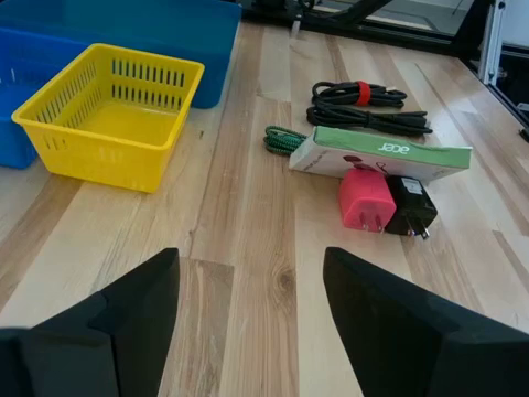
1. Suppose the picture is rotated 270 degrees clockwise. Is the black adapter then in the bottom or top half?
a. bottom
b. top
b. top
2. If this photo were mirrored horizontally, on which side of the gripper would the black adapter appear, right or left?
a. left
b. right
a. left
